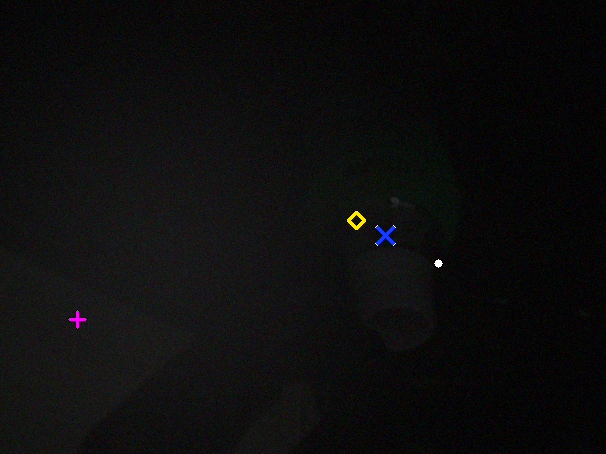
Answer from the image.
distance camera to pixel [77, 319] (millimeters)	238
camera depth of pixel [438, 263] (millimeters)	155
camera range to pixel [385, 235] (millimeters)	162
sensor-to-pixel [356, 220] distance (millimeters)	168
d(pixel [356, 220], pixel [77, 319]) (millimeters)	161
